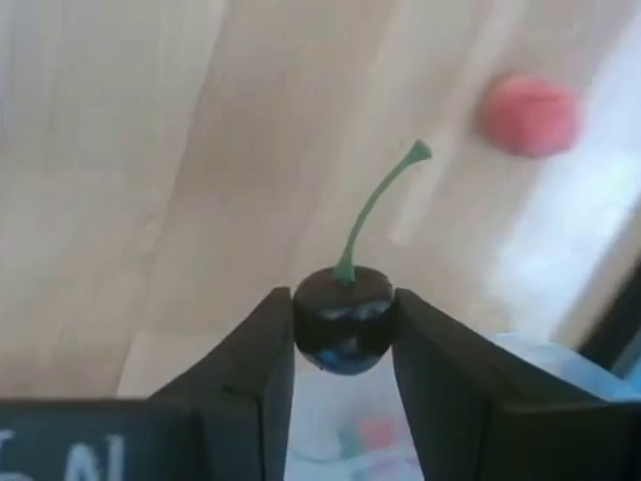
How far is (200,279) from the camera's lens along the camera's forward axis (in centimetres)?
14.4

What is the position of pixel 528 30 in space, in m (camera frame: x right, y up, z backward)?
(0.069, 0.070, -0.148)

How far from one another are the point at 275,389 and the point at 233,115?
0.080 m

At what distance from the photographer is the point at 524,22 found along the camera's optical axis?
0.146 metres

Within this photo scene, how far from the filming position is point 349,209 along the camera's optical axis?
15.3cm

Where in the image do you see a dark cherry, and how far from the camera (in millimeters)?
(342, 318), 94 millimeters

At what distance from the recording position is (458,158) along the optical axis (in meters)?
0.161

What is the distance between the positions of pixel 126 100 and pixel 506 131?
12.5 cm

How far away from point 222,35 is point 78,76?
1.52 inches

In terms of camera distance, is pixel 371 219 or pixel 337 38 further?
pixel 371 219

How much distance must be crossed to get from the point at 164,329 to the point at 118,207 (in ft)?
0.155

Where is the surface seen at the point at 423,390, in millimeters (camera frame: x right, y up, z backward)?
(18, -27, -78)

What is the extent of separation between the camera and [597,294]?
23.5cm

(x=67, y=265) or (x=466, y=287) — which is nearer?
(x=67, y=265)

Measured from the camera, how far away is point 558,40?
0.154 metres

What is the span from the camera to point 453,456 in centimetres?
6.8

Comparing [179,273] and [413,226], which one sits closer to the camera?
[179,273]

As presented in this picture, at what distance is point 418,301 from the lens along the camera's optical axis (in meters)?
0.096
